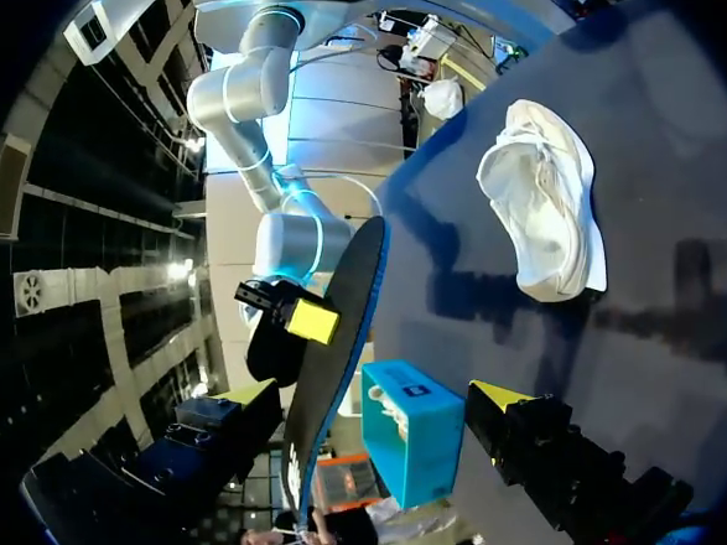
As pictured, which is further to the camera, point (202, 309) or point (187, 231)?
point (202, 309)

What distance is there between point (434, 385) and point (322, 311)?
1.679 ft

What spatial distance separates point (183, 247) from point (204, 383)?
12.393 feet

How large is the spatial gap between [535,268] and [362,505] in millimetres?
3149

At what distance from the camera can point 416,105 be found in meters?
2.168

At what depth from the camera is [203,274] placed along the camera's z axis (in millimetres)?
5588

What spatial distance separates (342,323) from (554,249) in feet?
0.846

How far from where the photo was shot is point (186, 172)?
179.49 inches

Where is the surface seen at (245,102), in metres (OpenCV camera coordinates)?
(-0.199, -0.288, 0.340)

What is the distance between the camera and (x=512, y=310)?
1.250 ft

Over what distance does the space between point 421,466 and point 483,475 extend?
0.458 feet

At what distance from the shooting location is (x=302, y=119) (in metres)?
2.072

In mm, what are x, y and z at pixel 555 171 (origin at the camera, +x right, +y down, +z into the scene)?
(201, -111, 208)

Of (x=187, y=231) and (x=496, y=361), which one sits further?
(x=187, y=231)

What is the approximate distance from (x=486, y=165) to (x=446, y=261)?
1.232 feet

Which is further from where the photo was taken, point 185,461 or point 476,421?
point 476,421

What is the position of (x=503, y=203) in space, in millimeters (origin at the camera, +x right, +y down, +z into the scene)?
(164, -84, 272)

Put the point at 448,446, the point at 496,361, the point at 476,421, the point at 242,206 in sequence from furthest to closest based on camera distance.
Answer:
the point at 242,206
the point at 448,446
the point at 496,361
the point at 476,421

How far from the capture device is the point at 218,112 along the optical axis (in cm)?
34.0

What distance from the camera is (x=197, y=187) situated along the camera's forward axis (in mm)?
4876

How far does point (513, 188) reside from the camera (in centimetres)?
27.5

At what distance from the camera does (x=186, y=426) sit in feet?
0.167

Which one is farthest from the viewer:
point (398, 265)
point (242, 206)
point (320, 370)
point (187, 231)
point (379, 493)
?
point (187, 231)
